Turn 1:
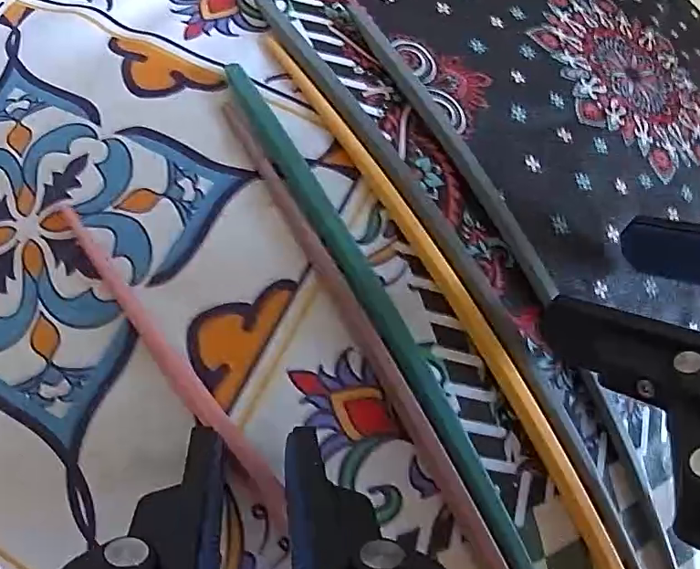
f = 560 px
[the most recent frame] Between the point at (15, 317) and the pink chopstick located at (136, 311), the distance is three centimetres.
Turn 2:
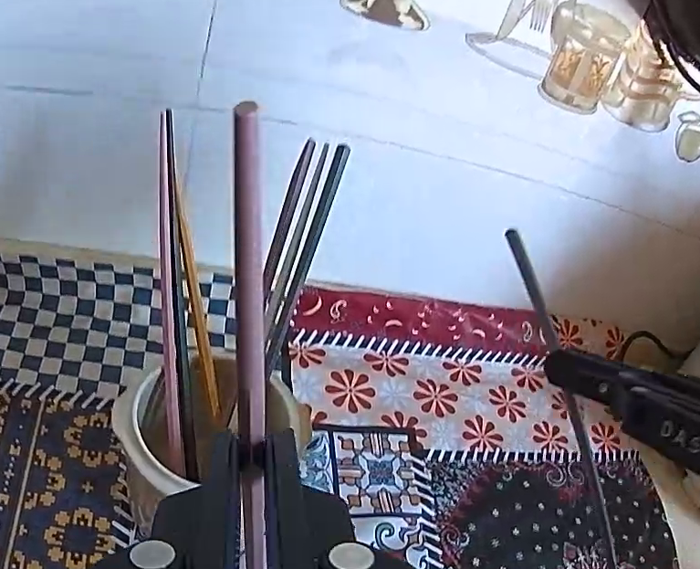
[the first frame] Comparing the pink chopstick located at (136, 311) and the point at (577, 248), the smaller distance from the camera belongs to the pink chopstick located at (136, 311).
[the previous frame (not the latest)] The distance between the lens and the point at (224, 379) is thirteen centimetres.
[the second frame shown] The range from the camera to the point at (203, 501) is nine centimetres.
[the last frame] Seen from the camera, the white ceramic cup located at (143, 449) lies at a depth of twenty-four centimetres.
